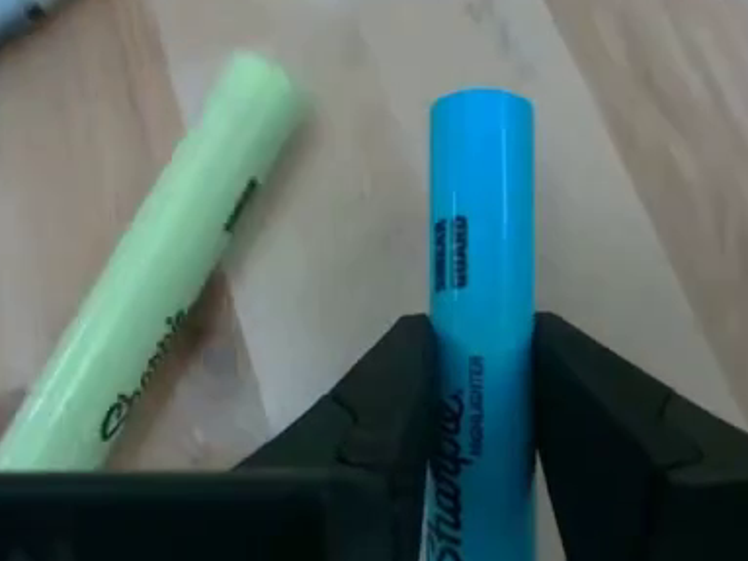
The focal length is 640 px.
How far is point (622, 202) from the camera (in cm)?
13.6
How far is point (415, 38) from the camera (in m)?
0.146
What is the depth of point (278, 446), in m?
0.063
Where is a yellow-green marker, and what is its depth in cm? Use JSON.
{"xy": [159, 303], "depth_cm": 11.4}
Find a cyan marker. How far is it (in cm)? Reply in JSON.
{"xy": [475, 288], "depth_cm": 9.7}
